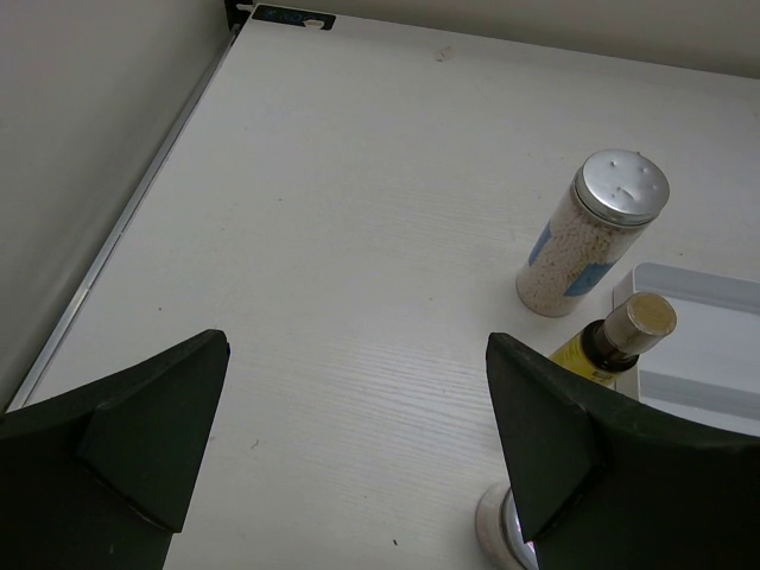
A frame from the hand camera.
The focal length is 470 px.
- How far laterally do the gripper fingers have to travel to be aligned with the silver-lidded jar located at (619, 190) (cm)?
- 16.5 centimeters to the right, roughly.
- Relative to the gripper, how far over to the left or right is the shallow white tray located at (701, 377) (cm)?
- Roughly 28.4 centimeters to the right for the shallow white tray.
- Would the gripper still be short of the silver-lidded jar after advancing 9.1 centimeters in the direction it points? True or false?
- True
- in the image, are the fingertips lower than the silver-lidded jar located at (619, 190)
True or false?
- True.
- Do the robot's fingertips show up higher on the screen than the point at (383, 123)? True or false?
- False.
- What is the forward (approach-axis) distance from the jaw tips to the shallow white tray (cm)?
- About 11.0 centimeters.
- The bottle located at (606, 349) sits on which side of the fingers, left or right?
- Right, I think.
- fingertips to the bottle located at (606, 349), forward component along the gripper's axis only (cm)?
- It's 7.0 centimeters.
